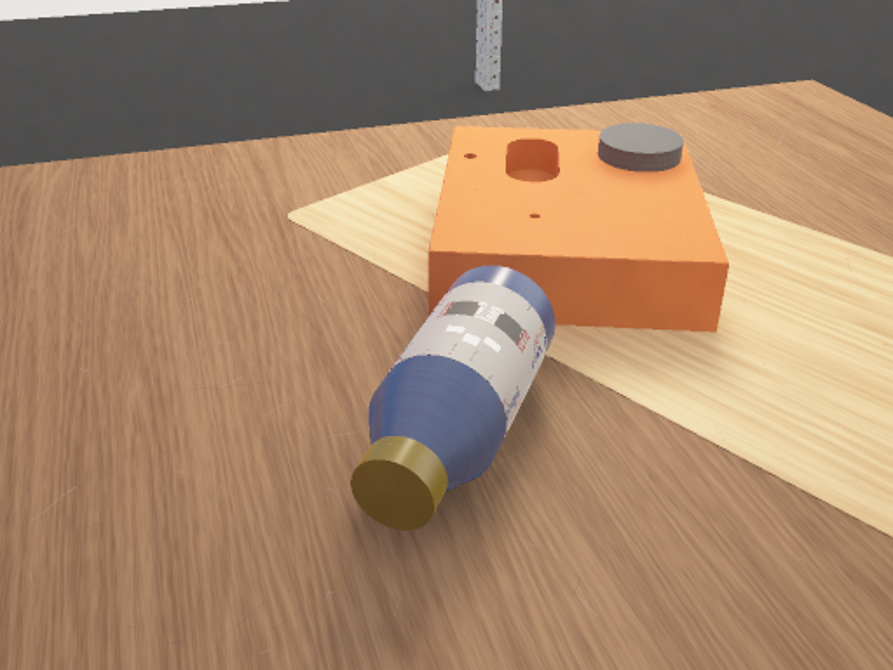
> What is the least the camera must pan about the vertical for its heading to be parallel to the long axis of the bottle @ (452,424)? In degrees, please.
~20 deg.
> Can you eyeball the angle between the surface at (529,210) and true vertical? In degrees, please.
~89 deg.
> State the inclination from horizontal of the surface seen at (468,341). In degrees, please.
~12 deg.
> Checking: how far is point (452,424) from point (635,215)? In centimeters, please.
~19 centimetres.
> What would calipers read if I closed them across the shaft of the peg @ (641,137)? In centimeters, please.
~5 centimetres.
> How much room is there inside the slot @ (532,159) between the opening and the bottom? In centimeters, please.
~2 centimetres.
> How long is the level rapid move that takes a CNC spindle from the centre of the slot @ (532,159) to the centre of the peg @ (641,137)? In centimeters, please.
~6 centimetres.
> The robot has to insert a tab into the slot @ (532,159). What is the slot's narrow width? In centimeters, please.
~3 centimetres.
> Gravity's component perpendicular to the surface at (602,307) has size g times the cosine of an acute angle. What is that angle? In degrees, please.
~90 deg.
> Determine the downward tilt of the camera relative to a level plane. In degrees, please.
~33 deg.
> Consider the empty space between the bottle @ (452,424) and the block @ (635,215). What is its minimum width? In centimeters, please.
~3 centimetres.
